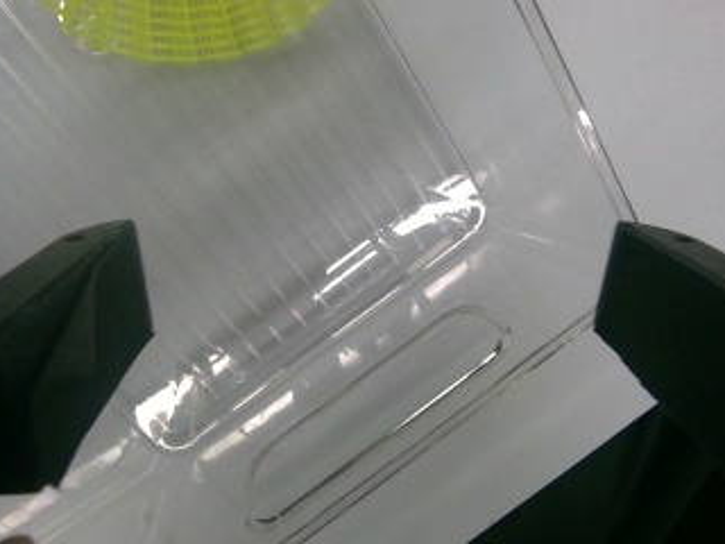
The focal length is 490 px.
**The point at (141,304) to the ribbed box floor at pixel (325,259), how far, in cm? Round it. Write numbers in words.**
Nine centimetres

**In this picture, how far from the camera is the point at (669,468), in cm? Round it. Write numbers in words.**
Twenty-eight centimetres

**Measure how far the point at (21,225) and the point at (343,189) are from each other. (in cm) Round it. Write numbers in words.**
Ten centimetres

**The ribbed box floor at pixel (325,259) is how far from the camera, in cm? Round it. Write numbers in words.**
Eighteen centimetres

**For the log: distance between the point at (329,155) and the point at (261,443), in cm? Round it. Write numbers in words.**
Eleven centimetres

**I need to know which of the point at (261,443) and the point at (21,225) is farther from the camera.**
The point at (261,443)

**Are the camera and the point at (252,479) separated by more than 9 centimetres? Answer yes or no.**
Yes

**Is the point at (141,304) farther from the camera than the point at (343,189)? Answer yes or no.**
No

